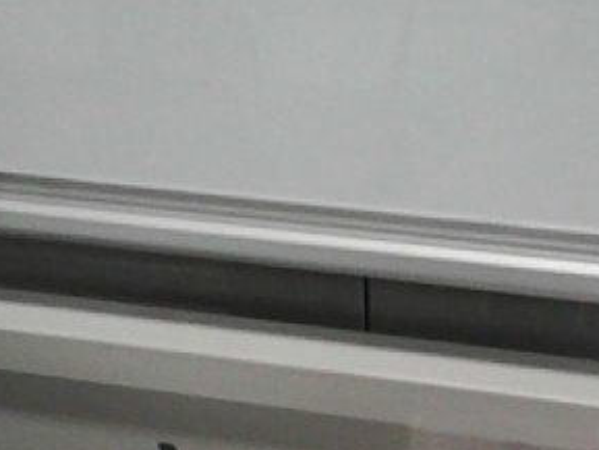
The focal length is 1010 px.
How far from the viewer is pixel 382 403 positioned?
30.8 cm

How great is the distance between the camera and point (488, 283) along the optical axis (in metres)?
0.28

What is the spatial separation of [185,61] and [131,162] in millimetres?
37

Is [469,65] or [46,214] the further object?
[46,214]

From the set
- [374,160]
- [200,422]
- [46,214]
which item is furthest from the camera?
[200,422]

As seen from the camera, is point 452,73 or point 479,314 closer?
point 452,73

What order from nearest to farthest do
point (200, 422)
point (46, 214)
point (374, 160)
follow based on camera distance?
point (374, 160), point (46, 214), point (200, 422)

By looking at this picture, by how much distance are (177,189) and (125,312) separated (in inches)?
2.15

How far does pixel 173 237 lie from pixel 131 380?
58 mm

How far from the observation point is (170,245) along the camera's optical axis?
0.984 feet

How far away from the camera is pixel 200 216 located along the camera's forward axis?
0.966ft

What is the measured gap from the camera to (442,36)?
0.25 metres

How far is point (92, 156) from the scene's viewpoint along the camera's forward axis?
29.3cm

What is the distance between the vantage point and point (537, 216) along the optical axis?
0.27 metres

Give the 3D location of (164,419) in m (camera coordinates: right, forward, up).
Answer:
(-0.047, 0.348, -0.067)

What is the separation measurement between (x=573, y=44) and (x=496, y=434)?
0.12 m

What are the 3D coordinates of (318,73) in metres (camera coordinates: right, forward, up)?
(0.005, 0.261, 0.038)

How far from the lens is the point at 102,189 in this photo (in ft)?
0.98

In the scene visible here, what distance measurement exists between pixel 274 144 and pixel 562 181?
7.7 centimetres

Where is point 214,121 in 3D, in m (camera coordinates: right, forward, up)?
(-0.023, 0.277, 0.028)

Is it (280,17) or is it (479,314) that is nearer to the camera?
(280,17)

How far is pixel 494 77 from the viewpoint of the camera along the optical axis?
0.821ft

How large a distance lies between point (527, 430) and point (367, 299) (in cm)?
6.3
